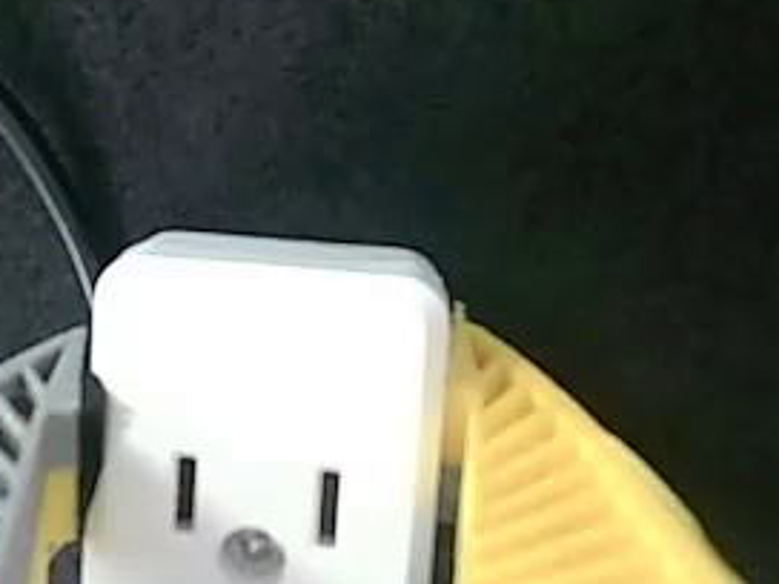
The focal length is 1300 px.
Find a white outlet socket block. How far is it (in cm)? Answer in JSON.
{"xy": [273, 373], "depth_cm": 11.1}
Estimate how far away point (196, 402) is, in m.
0.11
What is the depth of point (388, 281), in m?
0.11
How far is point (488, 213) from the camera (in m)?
0.12
